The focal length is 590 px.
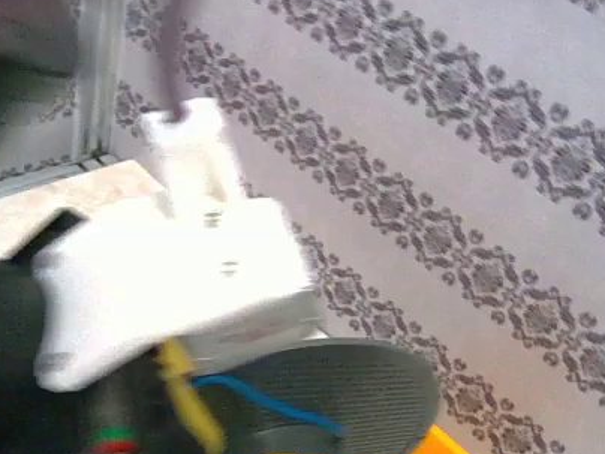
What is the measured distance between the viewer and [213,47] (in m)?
0.691

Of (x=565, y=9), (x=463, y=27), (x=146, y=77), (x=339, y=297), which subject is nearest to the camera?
(x=565, y=9)

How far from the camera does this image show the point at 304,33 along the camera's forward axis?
1.982 feet

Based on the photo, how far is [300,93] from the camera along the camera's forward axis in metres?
0.633

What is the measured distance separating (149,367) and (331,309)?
522 mm

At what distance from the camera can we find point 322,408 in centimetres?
26.2

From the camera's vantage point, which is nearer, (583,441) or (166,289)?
(166,289)

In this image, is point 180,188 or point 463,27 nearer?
point 180,188

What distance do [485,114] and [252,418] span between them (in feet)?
1.198

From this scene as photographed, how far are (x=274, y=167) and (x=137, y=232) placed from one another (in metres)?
0.522

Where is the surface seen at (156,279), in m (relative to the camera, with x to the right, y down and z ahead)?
(-0.040, 0.015, 0.162)

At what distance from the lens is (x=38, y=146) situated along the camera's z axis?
832 millimetres

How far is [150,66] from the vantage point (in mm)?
773

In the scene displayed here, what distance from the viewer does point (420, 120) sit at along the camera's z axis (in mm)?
552

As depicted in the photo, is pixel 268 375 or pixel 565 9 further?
pixel 565 9

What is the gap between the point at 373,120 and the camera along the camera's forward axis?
1.917ft

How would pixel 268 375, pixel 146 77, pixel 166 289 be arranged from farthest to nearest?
pixel 146 77
pixel 268 375
pixel 166 289

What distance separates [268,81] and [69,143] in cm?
37.2

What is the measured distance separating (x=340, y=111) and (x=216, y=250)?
46.6 centimetres

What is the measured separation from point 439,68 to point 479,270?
19.0 centimetres

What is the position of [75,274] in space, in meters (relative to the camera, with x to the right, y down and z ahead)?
(-0.068, 0.014, 0.174)

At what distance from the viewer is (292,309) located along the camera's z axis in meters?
0.169

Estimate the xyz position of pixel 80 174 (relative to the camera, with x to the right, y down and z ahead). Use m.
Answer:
(-0.315, -0.074, 0.834)
